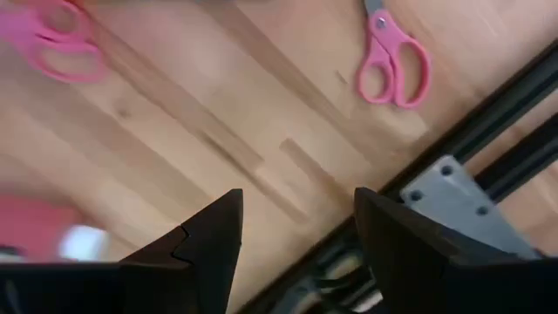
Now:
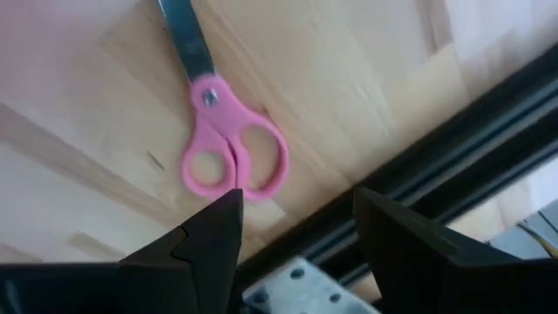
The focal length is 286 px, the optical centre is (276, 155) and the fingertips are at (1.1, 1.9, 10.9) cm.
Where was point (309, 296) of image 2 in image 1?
[459, 199]
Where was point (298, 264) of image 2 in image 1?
[447, 161]
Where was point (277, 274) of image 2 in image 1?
[430, 169]
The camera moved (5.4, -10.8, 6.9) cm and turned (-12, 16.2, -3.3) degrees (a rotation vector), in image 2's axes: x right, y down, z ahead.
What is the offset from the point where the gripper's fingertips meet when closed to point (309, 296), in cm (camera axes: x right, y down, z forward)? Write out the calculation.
In image 1: (459, 199)
Lens distortion: small
Corrected for the turn = (459, 199) rotated by (12, -16.2, 3.3) degrees = (358, 144)
Disparity in y = 144 - 296 = -152 px
Pixels from centre = 144 - 155 = -11 px
Depth = (focal length * move down - pixels from centre * move ahead) / disparity = (286 * (-10.8) - (-11) * 6.9) / (-152) = (-3088.8 - (-75.9)) / (-152) = -3012.9 / (-152) = 19.8 cm
Right of the camera = (x - centre x) * depth / focal length = (309 - 276) * 19.8 / 286 = 2.3 cm
Down from the camera = (y - centre y) * depth / focal length = (296 - 155) * 19.8 / 286 = 9.8 cm
Offset = (right, down, depth) - fingertips = (2.3, 9.8, 19.8) - (1.1, 1.9, 10.9) = (1.2, 7.9, 8.9) cm
If I closed now, would that point be between the fingertips? no
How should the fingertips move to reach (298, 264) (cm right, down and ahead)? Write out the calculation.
In image 1: (447, 161)
Lens distortion: small
Corrected for the turn = (447, 161) rotated by (12, -16.2, 3.3) degrees = (353, 110)
Disparity in y = 110 - 264 = -154 px
Pixels from centre = 110 - 155 = -45 px
Depth = (focal length * move down - pixels from centre * move ahead) / disparity = (286 * (-10.8) - (-45) * 6.9) / (-154) = (-3088.8 - (-310.5)) / (-154) = -2778.3 / (-154) = 18.0 cm
Right of the camera = (x - centre x) * depth / focal length = (298 - 276) * 18.0 / 286 = 1.4 cm
Down from the camera = (y - centre y) * depth / focal length = (264 - 155) * 18.0 / 286 = 6.9 cm
Offset = (right, down, depth) - fingertips = (1.4, 6.9, 18.0) - (1.1, 1.9, 10.9) = (0.3, 5.0, 7.1) cm
If I closed now, would that point be between the fingertips? no
